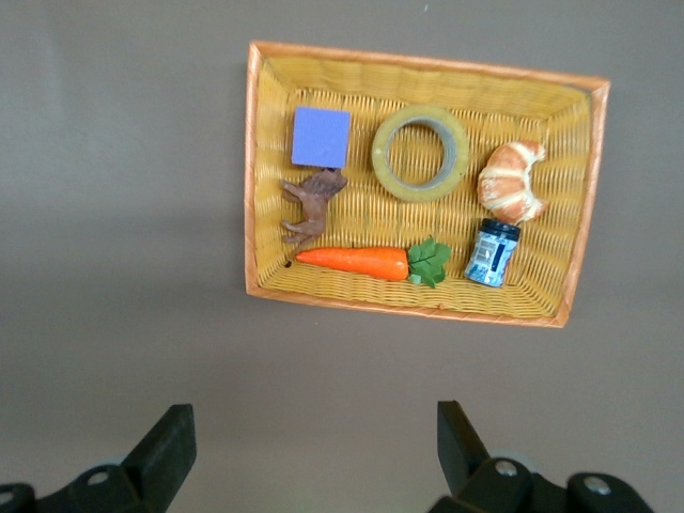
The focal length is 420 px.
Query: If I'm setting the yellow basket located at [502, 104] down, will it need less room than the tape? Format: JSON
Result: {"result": "no"}
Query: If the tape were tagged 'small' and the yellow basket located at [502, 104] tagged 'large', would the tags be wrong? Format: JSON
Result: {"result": "no"}
